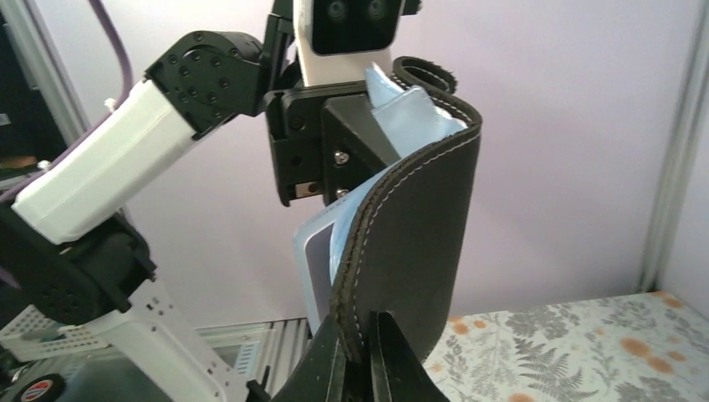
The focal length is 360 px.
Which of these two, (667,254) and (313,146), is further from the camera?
(667,254)

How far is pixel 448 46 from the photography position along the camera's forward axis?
1.823ft

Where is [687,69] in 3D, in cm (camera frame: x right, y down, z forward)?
(53.6, -21.7, 57.6)

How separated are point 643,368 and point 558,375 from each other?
0.13m

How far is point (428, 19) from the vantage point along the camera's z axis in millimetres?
539

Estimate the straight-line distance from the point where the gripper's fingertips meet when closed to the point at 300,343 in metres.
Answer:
0.69

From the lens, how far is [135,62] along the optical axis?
0.57 m

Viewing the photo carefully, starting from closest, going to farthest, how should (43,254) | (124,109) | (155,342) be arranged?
(124,109) < (43,254) < (155,342)

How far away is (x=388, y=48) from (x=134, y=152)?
0.22 metres

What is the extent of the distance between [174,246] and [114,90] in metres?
0.30

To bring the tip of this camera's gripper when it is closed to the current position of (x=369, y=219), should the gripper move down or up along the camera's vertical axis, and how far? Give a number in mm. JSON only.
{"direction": "up", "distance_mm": 30}

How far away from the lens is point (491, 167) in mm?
639

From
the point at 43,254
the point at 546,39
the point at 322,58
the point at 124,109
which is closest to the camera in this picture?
the point at 322,58

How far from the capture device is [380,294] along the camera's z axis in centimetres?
8.9

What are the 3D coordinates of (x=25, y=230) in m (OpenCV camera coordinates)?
(-0.277, 0.022, 0.298)

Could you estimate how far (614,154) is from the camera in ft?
2.08

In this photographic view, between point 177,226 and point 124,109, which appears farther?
point 177,226

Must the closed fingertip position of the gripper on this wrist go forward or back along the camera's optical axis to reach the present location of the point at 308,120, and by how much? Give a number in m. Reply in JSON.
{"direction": "forward", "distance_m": 0.078}

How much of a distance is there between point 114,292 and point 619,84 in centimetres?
75.9

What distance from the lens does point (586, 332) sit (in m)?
0.65

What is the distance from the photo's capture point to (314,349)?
0.232ft

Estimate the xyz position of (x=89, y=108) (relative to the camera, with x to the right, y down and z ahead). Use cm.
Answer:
(-45.1, -16.2, 60.0)

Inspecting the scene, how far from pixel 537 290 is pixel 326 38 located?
756mm

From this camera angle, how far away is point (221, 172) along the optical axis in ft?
2.11

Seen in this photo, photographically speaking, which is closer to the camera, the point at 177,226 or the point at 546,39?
the point at 546,39

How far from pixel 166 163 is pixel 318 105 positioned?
181 mm

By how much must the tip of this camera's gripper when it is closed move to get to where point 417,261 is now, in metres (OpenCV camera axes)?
(0.016, -0.018, 0.007)
